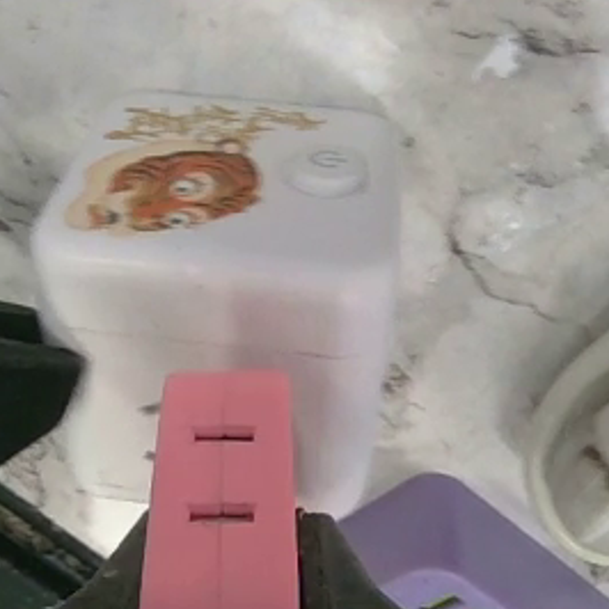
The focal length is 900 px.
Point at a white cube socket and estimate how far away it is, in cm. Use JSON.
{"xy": [220, 234], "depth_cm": 13.5}
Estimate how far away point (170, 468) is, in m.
0.109
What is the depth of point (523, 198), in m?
0.178
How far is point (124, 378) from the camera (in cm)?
14.7
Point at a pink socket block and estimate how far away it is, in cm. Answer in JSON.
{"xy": [220, 566], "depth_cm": 10.0}
